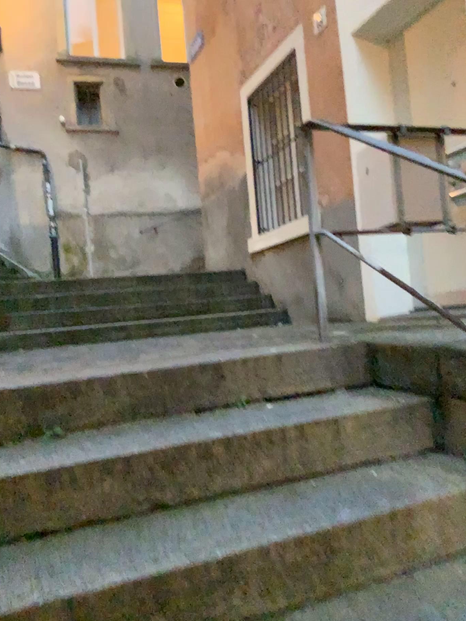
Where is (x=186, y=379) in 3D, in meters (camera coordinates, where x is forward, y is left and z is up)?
(1.79, 0.15, -0.23)

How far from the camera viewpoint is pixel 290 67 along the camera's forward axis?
15.5 feet

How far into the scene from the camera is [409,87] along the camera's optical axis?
12.5 ft

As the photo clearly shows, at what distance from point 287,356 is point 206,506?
659 millimetres

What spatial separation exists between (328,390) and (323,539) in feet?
2.59

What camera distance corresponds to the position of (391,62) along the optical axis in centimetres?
388

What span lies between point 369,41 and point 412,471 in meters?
3.27

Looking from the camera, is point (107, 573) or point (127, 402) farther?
point (127, 402)

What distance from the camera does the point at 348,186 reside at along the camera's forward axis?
14.1 feet

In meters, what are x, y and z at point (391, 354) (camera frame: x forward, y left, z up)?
(1.98, -0.58, -0.16)

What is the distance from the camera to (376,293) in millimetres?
3664

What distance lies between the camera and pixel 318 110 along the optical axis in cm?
428

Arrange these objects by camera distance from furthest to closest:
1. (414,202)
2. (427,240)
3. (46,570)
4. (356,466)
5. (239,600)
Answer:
1. (427,240)
2. (414,202)
3. (356,466)
4. (239,600)
5. (46,570)

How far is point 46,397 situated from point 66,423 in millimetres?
99

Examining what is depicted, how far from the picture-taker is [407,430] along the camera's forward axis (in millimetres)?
1721

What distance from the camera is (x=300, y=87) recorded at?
4.51 metres

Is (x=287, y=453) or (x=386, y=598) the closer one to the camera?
(x=386, y=598)

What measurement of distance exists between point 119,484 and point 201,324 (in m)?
3.42

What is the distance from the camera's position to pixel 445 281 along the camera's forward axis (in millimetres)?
3649

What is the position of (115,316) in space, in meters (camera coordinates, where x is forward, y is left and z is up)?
(4.83, 1.06, -0.05)

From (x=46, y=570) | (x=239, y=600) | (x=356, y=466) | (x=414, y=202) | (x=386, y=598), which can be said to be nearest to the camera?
(x=46, y=570)

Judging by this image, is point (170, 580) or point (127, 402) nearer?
point (170, 580)

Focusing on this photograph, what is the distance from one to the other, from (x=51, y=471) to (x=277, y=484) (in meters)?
0.63
